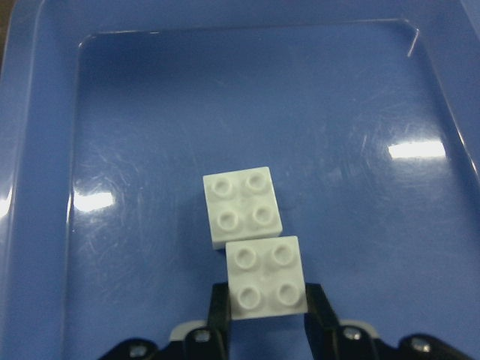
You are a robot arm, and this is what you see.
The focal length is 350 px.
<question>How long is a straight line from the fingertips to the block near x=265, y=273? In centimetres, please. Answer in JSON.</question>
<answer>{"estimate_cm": 2.6}</answer>
